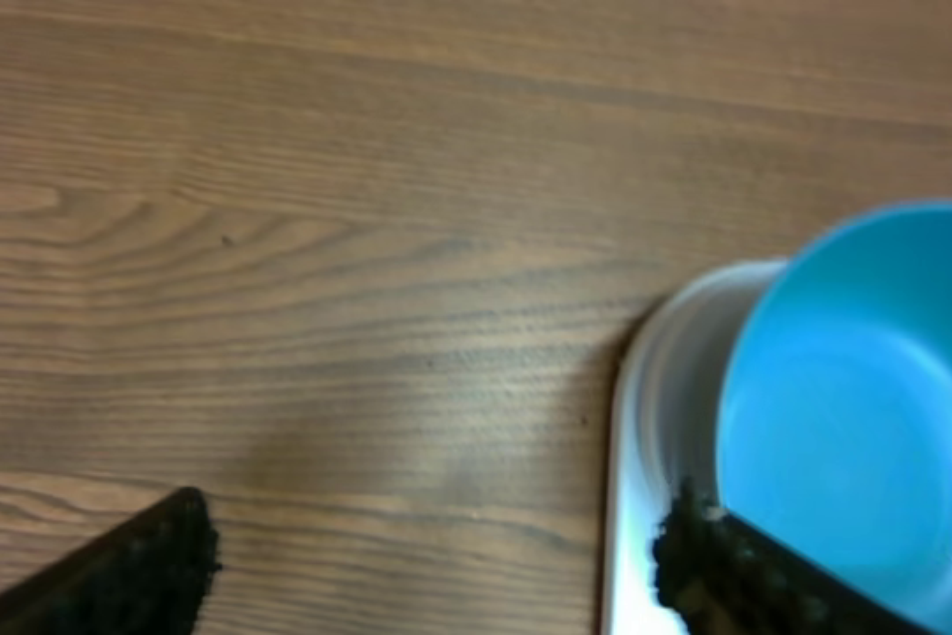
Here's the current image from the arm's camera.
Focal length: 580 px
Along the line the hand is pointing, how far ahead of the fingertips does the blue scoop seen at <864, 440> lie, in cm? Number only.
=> 10.6
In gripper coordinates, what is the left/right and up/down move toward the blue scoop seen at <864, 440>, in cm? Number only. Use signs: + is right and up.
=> [16.1, -6.7]
